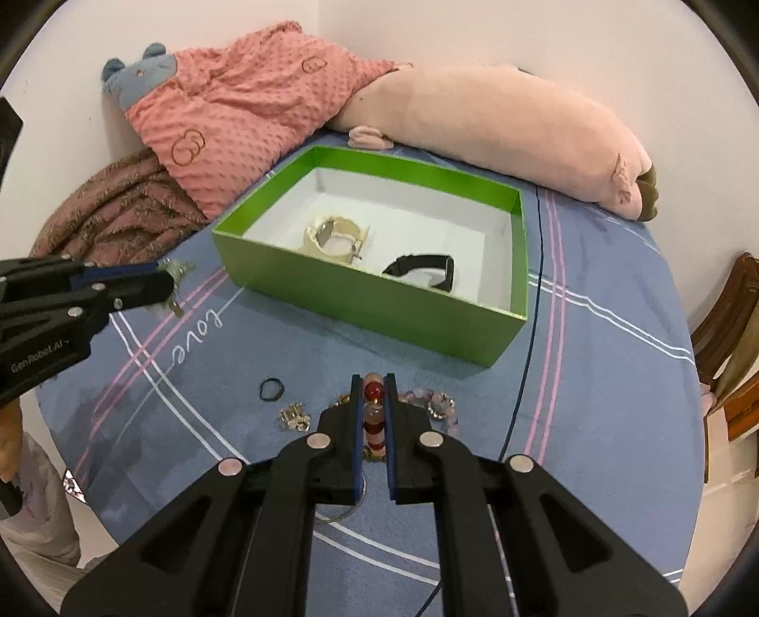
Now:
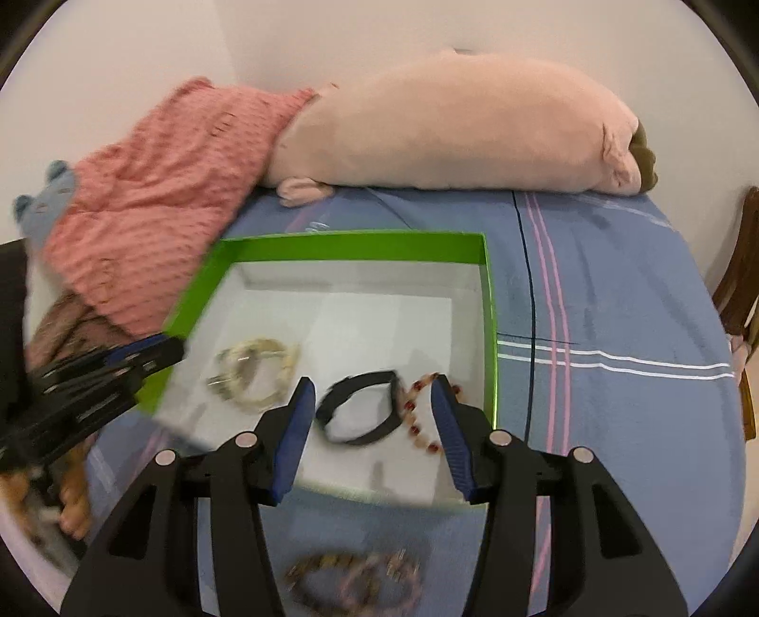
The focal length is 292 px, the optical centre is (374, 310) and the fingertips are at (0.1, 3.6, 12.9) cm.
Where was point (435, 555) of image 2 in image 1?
[466, 401]
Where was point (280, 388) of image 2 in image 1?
[353, 251]
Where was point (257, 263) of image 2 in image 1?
[336, 171]
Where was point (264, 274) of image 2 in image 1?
[336, 183]
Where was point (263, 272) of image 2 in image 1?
[336, 182]
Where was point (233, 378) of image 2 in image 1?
[313, 236]
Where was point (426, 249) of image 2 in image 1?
[475, 192]
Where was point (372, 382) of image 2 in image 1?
[427, 264]
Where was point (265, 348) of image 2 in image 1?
[340, 228]
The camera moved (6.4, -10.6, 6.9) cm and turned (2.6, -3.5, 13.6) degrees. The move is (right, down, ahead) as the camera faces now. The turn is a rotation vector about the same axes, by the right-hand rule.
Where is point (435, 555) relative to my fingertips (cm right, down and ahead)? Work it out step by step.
Same point in image 1: (466, 401)
Lens distortion: too large to triangulate
Depth ≈ 14.5 cm
Right of the camera ≈ 4.2 cm
Down from the camera ≈ 16.9 cm
From the fingertips = (right, down, depth) − fingertips = (4.2, 16.9, 14.5) − (0.1, 3.6, 12.9) = (4.1, 13.3, 1.6) cm
Would the fingertips close on that exact spot? no
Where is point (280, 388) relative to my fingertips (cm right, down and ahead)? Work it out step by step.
Same point in image 1: (353, 251)
Lens distortion: small
Corrected for the turn = (353, 251) rotated by (-2.6, 3.5, -13.6) degrees = (359, 269)
Disparity in y = 269 − 388 = -119 px
Pixels from centre = 269 − 310 = -41 px
Depth = (focal length × move down − pixels from centre × move ahead) ÷ disparity = (292 × (-10.6) − (-41) × 6.9) ÷ (-119) = (-3095.2 − (-282.9)) ÷ (-119) = -2812.3 ÷ (-119) = 23.6 cm
Right of the camera ≈ -8.1 cm
Down from the camera ≈ 6.8 cm
From the fingertips = (right, down, depth) − fingertips = (-8.1, 6.8, 23.6) − (0.1, 3.6, 12.9) = (-8.2, 3.2, 10.7) cm
Would the fingertips close on that exact spot? no
